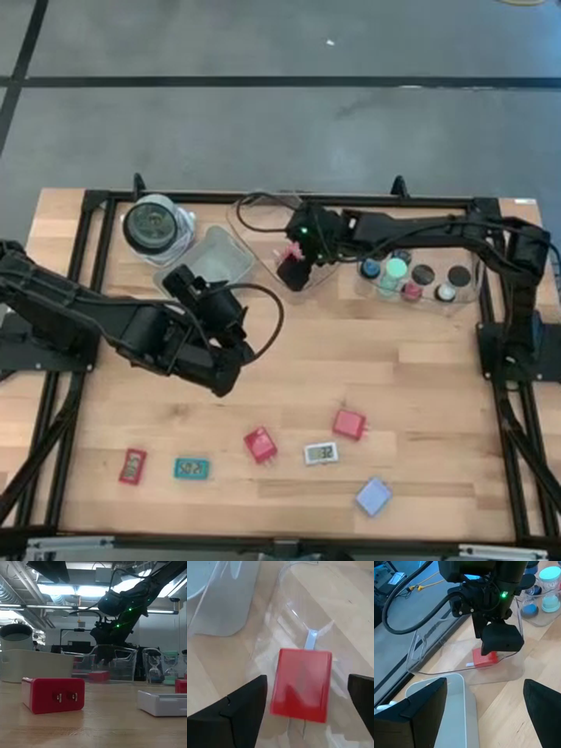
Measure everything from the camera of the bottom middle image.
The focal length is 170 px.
Sideways and up-down adjustment to point the claw at the red block at (301, 684)? (Unit: meters) Answer in a sentence. That's 0.004 m to the left and 0.016 m down.
How far does the red block at (301, 684) lie from the point of view of this shot? (Unit: meters) Answer in a sentence. It's roughly 0.137 m from the lens.
